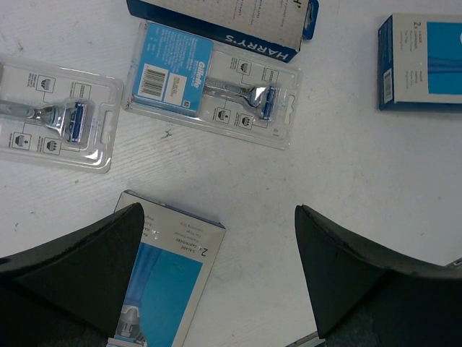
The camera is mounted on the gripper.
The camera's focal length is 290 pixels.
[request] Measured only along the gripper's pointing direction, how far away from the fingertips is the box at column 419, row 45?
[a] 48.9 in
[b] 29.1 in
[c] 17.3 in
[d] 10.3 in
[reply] d
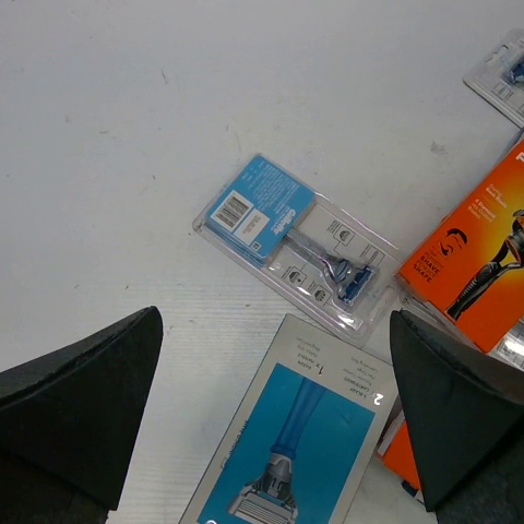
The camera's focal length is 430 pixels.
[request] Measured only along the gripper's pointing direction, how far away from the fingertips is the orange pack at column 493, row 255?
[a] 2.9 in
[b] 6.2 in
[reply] b
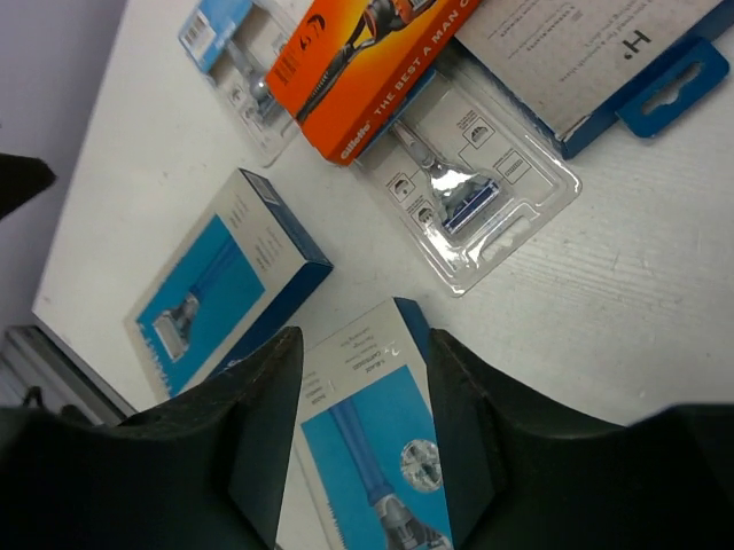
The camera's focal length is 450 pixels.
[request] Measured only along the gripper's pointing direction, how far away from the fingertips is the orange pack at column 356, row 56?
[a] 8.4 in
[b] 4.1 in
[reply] a
